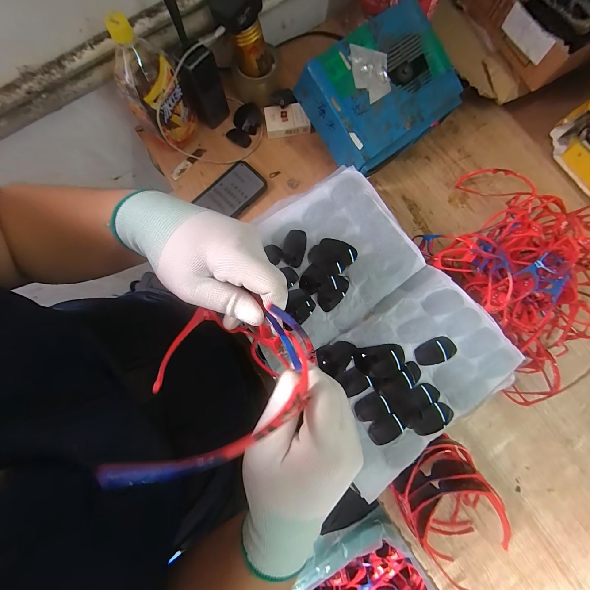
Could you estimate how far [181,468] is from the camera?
125 millimetres

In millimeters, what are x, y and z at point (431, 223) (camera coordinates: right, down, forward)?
(271, -142, 532)

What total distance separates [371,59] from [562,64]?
1.088 ft

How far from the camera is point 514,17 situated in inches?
18.76

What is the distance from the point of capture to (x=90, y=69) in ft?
1.458

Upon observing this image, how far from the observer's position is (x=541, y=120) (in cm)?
56.7

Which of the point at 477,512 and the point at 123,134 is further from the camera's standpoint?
the point at 123,134

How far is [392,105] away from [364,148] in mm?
92

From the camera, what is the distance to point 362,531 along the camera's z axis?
479mm

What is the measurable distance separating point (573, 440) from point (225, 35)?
92.2cm

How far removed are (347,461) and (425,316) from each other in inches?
10.02

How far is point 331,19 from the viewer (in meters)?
0.618

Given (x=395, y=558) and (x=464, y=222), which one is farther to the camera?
(x=395, y=558)

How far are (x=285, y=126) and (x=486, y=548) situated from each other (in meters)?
0.832

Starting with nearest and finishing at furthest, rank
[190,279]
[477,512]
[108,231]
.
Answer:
[190,279] → [108,231] → [477,512]

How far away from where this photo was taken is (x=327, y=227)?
1.323ft

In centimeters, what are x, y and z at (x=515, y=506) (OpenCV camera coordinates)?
(36.6, 35.0, 44.6)

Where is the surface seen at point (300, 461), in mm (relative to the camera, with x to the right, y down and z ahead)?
(4, 111, 179)

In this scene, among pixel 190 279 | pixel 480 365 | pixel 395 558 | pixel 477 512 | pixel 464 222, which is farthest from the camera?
pixel 395 558

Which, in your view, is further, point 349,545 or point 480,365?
point 349,545

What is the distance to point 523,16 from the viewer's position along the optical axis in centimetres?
46.7

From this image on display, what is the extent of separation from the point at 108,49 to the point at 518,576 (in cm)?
107.0

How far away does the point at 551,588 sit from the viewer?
427 millimetres
